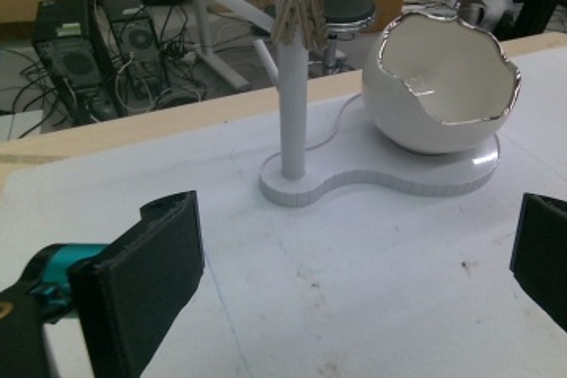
Give your best guess for how wide the bowl at (440, 73) is. Use inches. Round it.
Answer: Around 5 inches
Depth of the bowl at (440, 73) from the viewer (inches)? Round it.
Answer: Around 14 inches
